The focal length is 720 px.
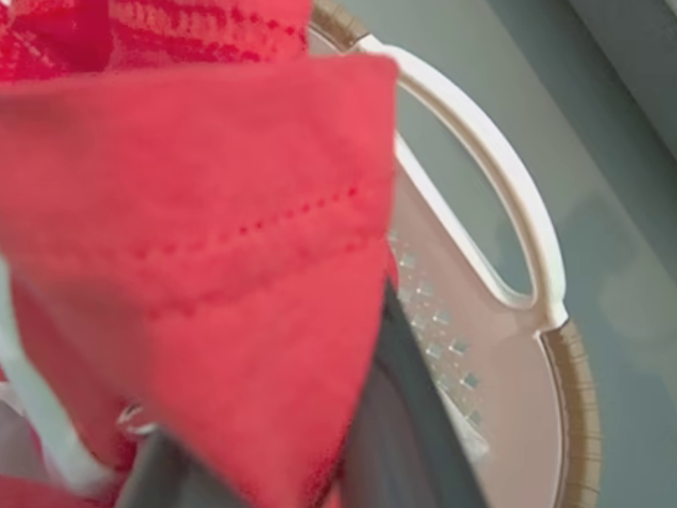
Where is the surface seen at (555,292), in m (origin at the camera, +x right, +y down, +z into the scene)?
(0.070, 0.011, 0.238)

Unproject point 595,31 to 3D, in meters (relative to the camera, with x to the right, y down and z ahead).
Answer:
(0.157, -0.136, 0.436)

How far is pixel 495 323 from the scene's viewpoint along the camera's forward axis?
0.261 metres

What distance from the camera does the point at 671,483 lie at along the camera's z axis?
0.454 m

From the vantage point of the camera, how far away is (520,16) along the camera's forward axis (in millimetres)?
473

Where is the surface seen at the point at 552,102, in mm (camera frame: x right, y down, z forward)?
(140, -100, 470)

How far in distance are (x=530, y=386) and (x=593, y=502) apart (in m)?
0.040

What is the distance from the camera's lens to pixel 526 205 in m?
0.228

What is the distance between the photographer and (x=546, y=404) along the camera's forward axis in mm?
254

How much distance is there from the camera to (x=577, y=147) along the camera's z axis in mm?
471

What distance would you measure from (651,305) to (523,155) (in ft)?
0.413

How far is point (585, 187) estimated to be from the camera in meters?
0.468

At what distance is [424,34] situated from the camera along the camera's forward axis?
43.8cm

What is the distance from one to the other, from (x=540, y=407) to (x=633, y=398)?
22.8 cm

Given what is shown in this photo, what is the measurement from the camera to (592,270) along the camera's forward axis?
45.8cm

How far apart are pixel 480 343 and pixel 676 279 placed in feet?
0.898
